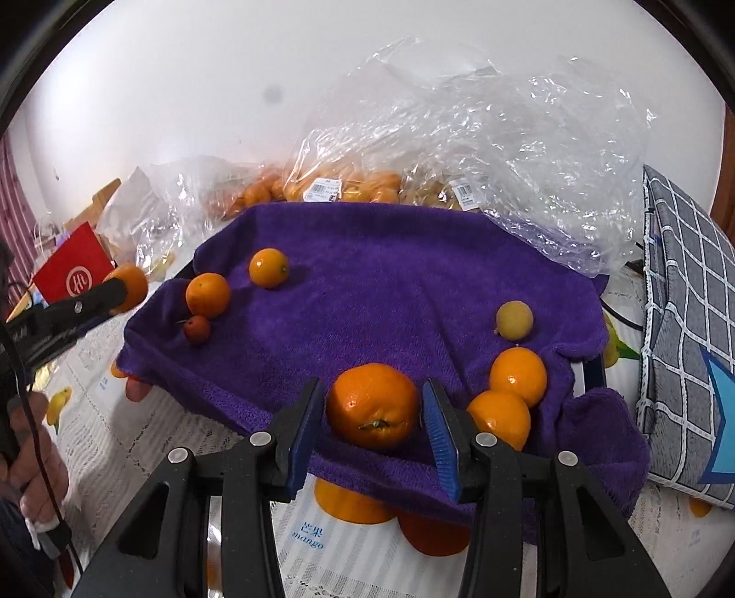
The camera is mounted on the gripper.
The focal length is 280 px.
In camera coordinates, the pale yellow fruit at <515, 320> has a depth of 15.6cm.
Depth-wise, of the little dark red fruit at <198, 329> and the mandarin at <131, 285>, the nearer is the mandarin.
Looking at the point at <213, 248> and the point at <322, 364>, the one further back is the point at <213, 248>.
